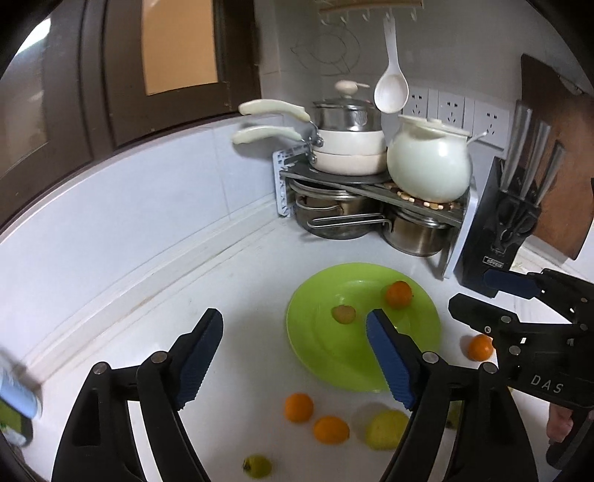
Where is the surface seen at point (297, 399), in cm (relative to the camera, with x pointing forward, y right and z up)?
(20.4, 0.3, -15.5)

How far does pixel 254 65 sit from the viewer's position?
0.397 meters

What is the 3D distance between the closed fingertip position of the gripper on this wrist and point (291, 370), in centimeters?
17.0

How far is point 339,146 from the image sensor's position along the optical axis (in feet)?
1.233

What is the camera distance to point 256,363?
267 millimetres

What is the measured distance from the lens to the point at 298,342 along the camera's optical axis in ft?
0.892

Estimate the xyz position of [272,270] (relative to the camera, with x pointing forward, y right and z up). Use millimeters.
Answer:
(410, -40, -34)

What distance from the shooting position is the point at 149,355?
0.268m

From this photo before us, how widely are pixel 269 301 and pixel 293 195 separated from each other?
27.9 centimetres

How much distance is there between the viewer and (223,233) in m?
0.449

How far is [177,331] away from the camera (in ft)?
1.005

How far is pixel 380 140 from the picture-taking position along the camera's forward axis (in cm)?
37.3

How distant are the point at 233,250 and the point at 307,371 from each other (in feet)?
0.960

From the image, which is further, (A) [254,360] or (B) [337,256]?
(B) [337,256]

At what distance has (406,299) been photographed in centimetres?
28.8

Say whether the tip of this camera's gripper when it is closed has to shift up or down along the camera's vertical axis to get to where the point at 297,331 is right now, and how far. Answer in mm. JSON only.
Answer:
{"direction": "down", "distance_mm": 69}

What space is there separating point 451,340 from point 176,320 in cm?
42.6

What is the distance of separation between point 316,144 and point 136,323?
468 millimetres

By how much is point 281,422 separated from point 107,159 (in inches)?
18.04

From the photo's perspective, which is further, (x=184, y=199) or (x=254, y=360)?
(x=184, y=199)

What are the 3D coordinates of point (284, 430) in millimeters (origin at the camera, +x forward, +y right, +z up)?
(195, -11, -197)

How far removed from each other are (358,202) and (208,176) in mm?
286

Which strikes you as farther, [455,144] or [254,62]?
[254,62]

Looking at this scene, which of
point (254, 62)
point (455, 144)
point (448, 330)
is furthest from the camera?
point (254, 62)

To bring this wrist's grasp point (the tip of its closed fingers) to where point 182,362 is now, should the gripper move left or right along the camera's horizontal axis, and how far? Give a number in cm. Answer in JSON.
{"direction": "left", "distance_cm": 3.9}

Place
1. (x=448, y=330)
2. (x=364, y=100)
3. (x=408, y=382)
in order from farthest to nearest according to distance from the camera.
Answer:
(x=364, y=100)
(x=448, y=330)
(x=408, y=382)

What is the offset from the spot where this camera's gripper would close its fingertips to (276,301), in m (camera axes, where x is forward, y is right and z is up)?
(0.222, -0.028, -0.043)
